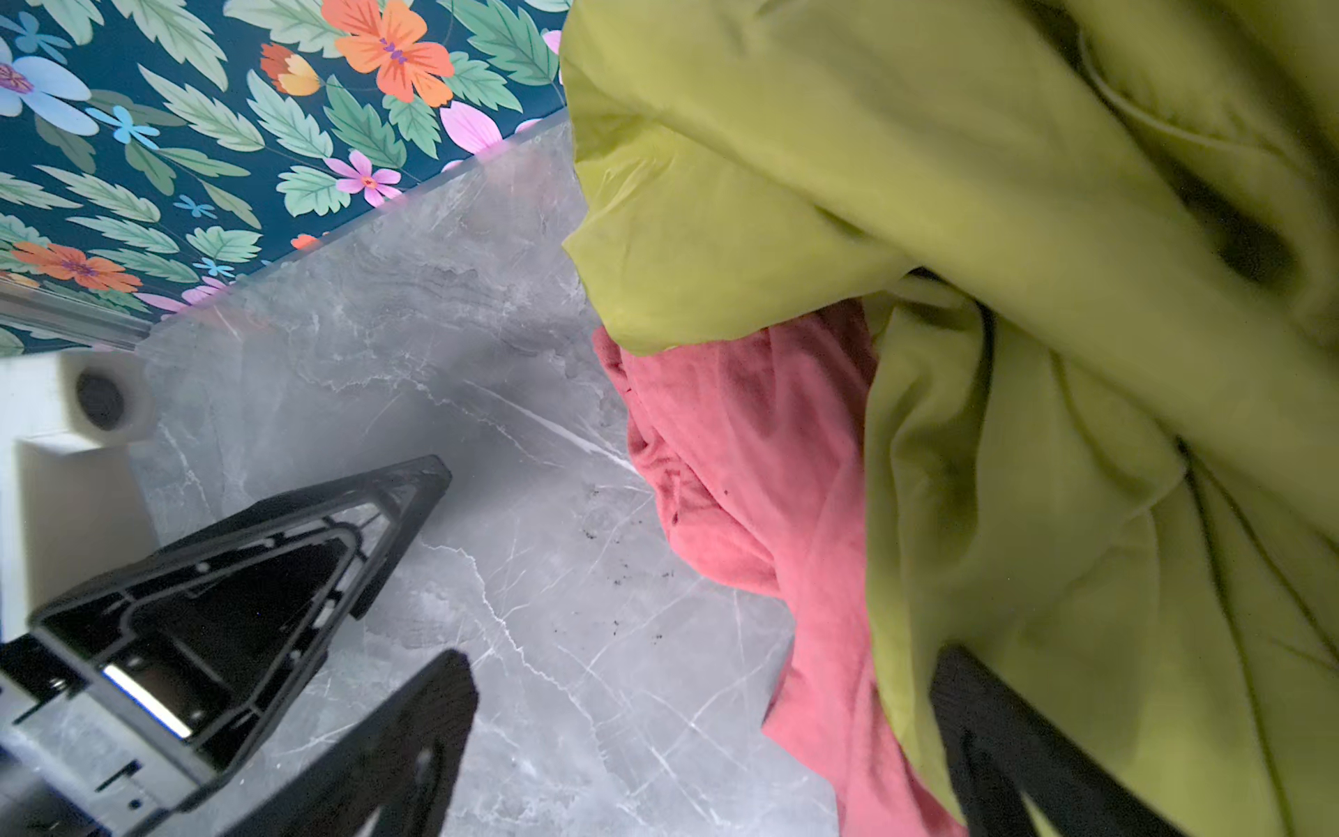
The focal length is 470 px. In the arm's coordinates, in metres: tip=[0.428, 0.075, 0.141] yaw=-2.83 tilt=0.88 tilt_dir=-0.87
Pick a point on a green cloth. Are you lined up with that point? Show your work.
Green cloth: pixel (1104, 416)
Spot straight below the gripper: (796, 627)
Gap right in the picture ~ 0.086 m
Gap up in the picture ~ 0.047 m
Picture right, in the arm's axes = (cos(yaw), sin(yaw)) = (cos(-2.83), sin(-2.83)) = (-0.952, -0.307)
Picture up, in the arm's axes = (-sin(yaw), cos(yaw)) = (0.307, -0.952)
Move = gap right * picture right + gap up * picture up = 0.086 * (-0.952, -0.307) + 0.047 * (0.307, -0.952) = (-0.067, -0.071) m
New position = tip + move = (0.428, 0.075) + (-0.067, -0.071) = (0.361, 0.004) m
Length of the move = sqrt((-0.067)**2 + (-0.071)**2) = 0.098 m
Lined up (within 0.02 m)? 0.098 >= 0.02, so no
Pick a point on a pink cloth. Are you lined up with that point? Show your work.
Pink cloth: pixel (746, 413)
Spot straight below the gripper: (796, 627)
Gap right in the picture ~ -0.008 m
Gap up in the picture ~ 0.071 m
Picture right, in the arm's axes = (cos(yaw), sin(yaw)) = (cos(-2.83), sin(-2.83)) = (-0.952, -0.307)
Picture up, in the arm's axes = (-sin(yaw), cos(yaw)) = (0.307, -0.952)
Move = gap right * picture right + gap up * picture up = -0.008 * (-0.952, -0.307) + 0.071 * (0.307, -0.952) = (0.029, -0.065) m
New position = tip + move = (0.428, 0.075) + (0.029, -0.065) = (0.457, 0.010) m
Length of the move = sqrt(0.029**2 + (-0.065)**2) = 0.071 m
Lined up (within 0.02 m)? 0.071 >= 0.02, so no
